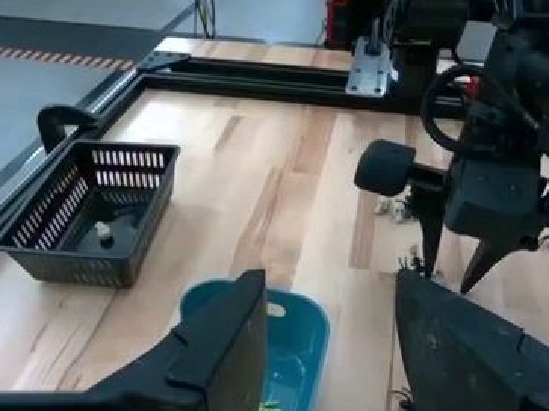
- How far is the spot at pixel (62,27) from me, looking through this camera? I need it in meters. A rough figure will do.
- The spot at pixel (62,27) sits about 3.14 metres away.
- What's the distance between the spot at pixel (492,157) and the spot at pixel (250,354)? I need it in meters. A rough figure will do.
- roughly 0.28 metres
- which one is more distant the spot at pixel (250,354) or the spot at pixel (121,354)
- It would be the spot at pixel (121,354).
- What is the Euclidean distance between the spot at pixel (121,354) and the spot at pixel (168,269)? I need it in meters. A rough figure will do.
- About 0.09 metres.
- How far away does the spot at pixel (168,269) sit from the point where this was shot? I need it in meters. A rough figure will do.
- The spot at pixel (168,269) sits about 0.43 metres away.
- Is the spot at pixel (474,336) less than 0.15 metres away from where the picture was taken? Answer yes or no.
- yes
